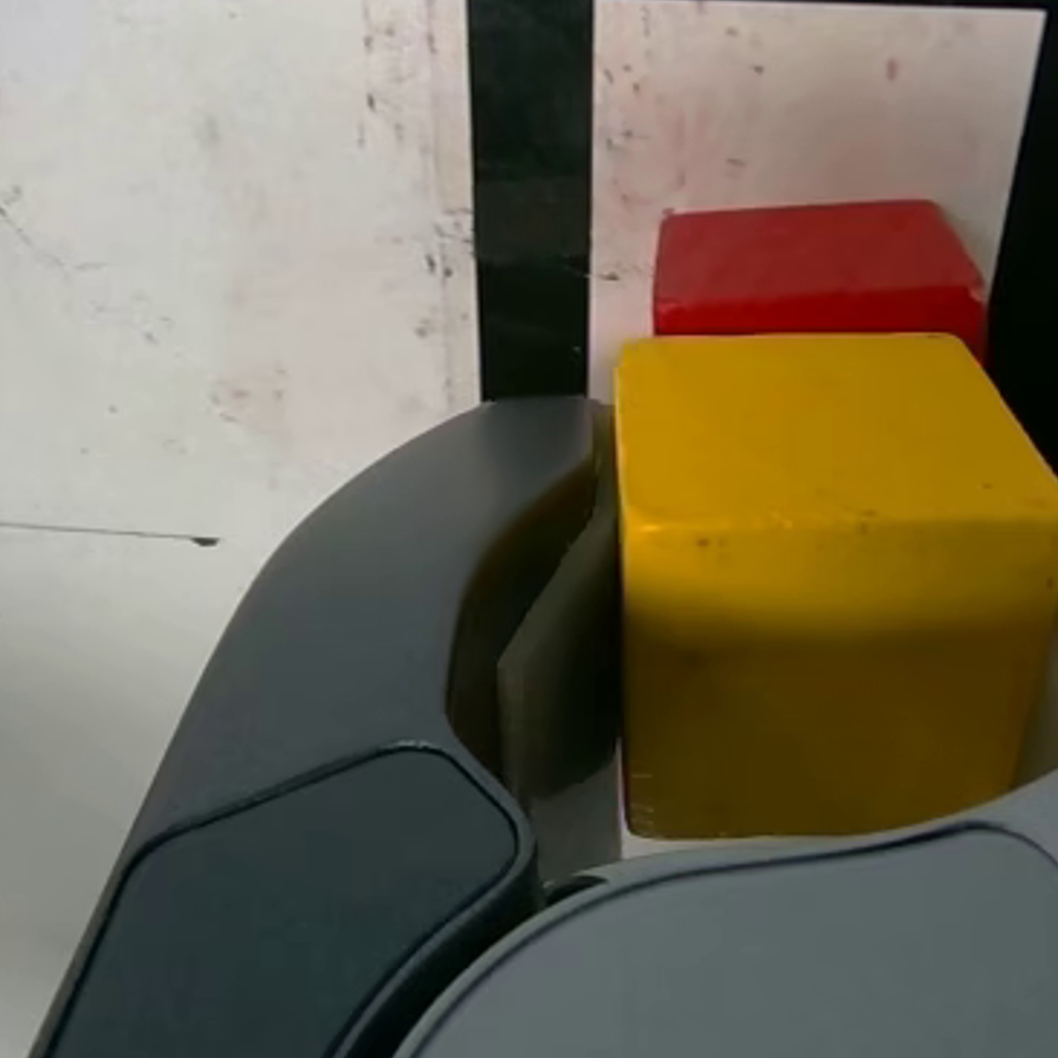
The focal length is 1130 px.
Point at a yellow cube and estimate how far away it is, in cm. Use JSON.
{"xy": [851, 536], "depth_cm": 9.2}
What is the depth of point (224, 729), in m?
0.080
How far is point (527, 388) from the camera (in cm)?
18.5
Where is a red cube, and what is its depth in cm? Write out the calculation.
Pixel: (877, 264)
Edge pixels: (656, 257), (982, 281)
Size in the image = √((982 − 656)² + (281 − 257)²) = 327 px
Real size ≈ 4.1 cm
Distance from the camera = focal length × real size / size in the image = 1130 × 4.1 / 327 = 14.2 cm
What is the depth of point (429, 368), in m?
0.184
